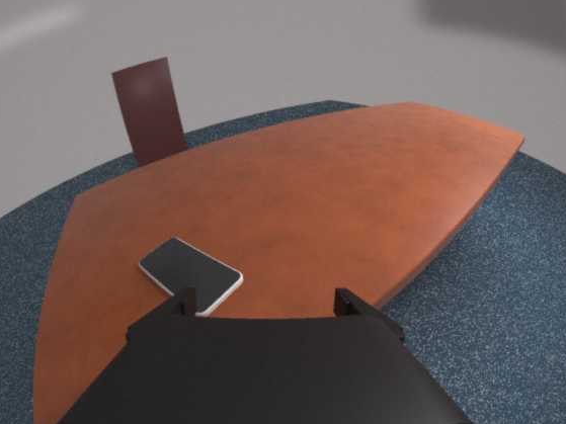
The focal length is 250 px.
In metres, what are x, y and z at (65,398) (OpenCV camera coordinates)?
(-0.230, 0.197, 0.141)

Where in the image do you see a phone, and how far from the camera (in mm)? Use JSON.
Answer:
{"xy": [190, 271], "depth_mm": 297}

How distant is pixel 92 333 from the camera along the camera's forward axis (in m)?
0.220

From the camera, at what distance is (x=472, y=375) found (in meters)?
0.631

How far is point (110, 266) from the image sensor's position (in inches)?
12.77

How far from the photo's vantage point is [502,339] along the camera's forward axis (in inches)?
27.91

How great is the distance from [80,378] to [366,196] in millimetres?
493

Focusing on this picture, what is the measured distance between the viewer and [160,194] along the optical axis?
51.8cm

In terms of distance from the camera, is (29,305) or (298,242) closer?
(298,242)

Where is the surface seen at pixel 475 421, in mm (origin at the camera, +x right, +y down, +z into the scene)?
(697, 715, 478)

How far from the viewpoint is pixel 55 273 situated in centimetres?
31.2

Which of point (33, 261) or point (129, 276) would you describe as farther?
point (33, 261)

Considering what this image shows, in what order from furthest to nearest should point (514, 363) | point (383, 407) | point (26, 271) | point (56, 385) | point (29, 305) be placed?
point (26, 271), point (29, 305), point (514, 363), point (56, 385), point (383, 407)

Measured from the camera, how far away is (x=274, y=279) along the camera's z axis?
288 millimetres

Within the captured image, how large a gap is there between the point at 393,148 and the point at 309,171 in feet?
0.906

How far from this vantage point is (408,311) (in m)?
0.952

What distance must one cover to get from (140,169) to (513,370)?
5.278 feet

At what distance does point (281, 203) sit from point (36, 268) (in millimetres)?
2294
